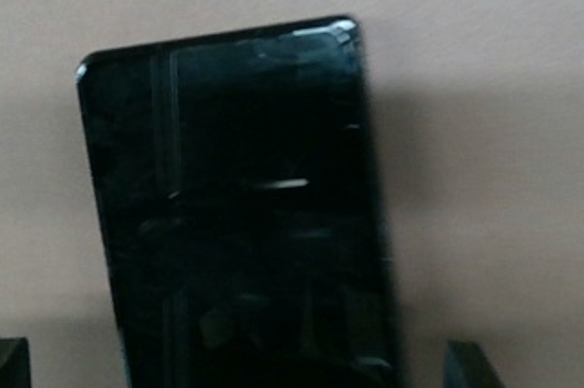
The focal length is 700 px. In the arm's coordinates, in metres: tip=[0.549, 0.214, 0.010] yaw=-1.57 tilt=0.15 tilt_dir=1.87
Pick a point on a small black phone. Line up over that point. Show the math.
Small black phone: at (230, 139)
Spot straight below the gripper: (244, 342)
Gap right in the image ≈ -0.003 m
Gap up in the image ≈ 0.050 m
Image right, in the arm's axes = (cos(yaw), sin(yaw)) = (cos(-1.57), sin(-1.57)) = (0.001, -1.000)
Image up, in the arm's axes = (-sin(yaw), cos(yaw)) = (1.000, 0.001)
Move = gap right × image right + gap up × image up = -0.003 × (0.001, -1.000) + 0.050 × (1.000, 0.001) = (0.050, 0.003) m
Goal = tip + move = (0.549, 0.214) + (0.050, 0.003) = (0.599, 0.217) m
Length of the move = √(0.050² + 0.003²) = 0.050 m
Lined up to begin with (within 0.02 m)? 0.050 ≥ 0.02, so no
